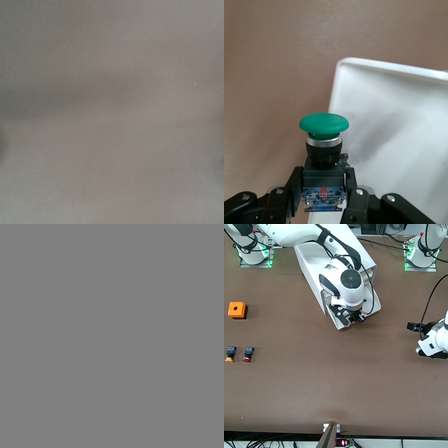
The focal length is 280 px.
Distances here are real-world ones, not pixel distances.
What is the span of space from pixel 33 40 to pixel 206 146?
0.853ft

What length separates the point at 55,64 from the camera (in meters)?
0.322

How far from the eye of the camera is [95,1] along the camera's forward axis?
28.7cm

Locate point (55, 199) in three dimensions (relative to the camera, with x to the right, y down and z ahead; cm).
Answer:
(-8.7, 13.6, 44.1)

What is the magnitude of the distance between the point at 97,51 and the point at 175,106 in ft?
0.387

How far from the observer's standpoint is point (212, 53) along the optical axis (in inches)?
12.34

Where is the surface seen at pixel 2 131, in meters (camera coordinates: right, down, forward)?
(-0.135, 0.026, 0.371)

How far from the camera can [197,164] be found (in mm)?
406

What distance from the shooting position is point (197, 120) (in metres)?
0.364

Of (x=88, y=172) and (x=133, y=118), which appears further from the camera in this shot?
(x=88, y=172)

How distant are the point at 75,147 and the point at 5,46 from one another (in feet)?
0.492

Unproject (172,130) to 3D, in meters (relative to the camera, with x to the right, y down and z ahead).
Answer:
(0.082, 0.025, 0.372)

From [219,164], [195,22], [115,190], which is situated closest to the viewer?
[195,22]

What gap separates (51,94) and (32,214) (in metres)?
0.225

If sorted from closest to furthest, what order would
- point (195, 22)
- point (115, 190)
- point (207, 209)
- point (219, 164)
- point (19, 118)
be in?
point (195, 22) → point (19, 118) → point (219, 164) → point (115, 190) → point (207, 209)

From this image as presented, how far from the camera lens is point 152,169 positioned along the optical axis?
41.0 cm

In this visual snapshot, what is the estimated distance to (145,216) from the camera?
18.51 inches

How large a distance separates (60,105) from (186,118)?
0.526ft

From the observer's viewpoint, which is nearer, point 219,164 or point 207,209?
point 219,164

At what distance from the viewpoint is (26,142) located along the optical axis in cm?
38.1

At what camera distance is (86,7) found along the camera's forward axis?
29.0cm

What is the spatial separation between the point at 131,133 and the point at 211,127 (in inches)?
4.35

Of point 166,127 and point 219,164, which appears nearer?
point 166,127
